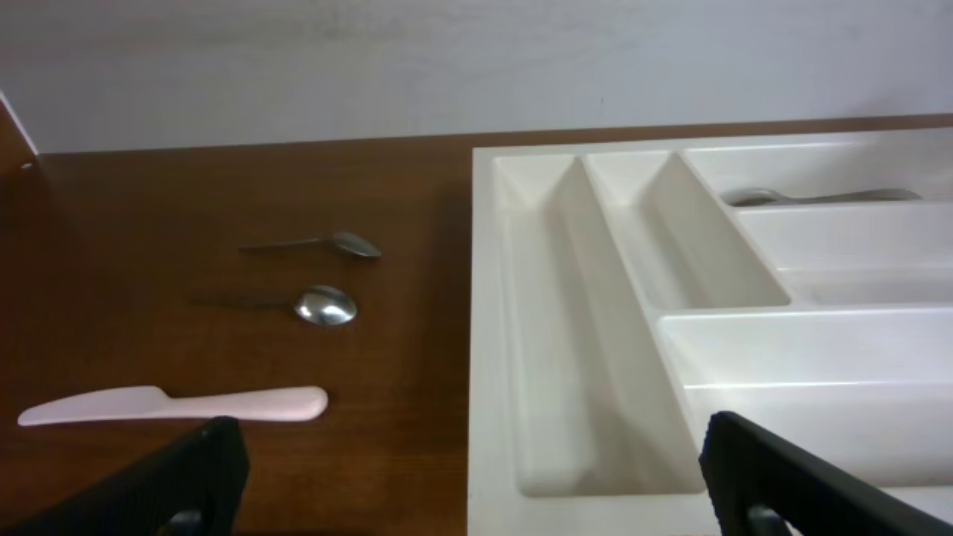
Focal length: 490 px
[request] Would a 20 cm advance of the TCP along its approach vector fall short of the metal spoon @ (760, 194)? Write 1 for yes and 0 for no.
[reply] 1
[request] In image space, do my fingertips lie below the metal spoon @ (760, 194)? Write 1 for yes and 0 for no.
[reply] 1
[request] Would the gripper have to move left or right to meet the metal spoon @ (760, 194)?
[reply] right
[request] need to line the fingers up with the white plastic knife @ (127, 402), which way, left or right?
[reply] left
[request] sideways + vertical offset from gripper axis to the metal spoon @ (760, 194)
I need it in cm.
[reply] right by 24.0 and down by 5.0
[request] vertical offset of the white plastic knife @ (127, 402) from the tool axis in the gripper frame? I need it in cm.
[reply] down by 12.1
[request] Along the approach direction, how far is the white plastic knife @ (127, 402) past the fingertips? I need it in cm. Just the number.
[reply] 14.5
